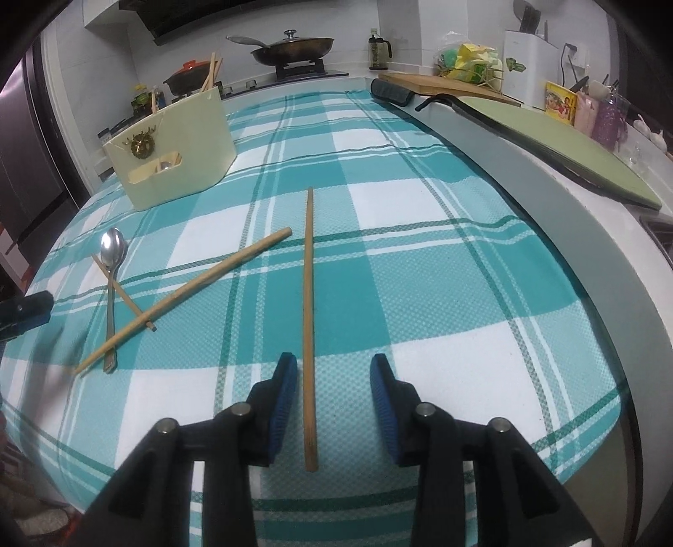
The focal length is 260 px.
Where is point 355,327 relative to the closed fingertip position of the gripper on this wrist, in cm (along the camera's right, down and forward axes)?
(1.2, -1.6, 1.6)

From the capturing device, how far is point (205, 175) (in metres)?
0.275

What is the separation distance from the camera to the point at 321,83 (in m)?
0.582

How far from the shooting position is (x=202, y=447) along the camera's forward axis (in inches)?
2.53

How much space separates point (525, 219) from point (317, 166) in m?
0.232

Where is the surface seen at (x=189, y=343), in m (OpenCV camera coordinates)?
(-0.094, 0.035, 0.149)

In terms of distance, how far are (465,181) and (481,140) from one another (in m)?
0.054

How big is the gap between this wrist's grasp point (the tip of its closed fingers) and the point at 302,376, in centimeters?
1.8

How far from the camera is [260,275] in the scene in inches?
7.08

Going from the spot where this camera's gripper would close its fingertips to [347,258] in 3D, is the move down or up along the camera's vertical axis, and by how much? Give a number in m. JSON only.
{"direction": "up", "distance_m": 0.059}

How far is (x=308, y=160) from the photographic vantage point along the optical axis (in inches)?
11.51

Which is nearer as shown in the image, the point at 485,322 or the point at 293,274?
the point at 485,322

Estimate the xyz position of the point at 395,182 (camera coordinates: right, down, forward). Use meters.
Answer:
(0.063, -0.108, 0.238)

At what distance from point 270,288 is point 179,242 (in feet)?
0.432

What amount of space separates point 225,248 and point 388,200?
150 millimetres

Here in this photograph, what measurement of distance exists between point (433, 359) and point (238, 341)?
11.2 cm

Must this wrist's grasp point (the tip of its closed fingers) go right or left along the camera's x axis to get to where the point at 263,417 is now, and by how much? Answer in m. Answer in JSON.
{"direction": "left", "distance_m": 0.024}

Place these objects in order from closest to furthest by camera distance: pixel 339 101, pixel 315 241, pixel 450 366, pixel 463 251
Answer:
pixel 450 366, pixel 463 251, pixel 315 241, pixel 339 101

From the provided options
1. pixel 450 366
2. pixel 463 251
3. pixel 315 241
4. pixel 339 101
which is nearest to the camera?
pixel 450 366

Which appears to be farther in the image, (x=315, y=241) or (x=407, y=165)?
(x=407, y=165)

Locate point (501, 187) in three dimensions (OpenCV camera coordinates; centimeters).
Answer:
(18.2, -11.2, 21.8)

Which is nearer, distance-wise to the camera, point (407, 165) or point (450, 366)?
point (450, 366)

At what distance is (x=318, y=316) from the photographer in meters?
0.152

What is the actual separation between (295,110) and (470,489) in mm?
700

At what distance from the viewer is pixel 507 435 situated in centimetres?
5.8

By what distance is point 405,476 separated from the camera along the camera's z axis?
9.0 cm

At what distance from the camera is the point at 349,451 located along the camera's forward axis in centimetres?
10.2
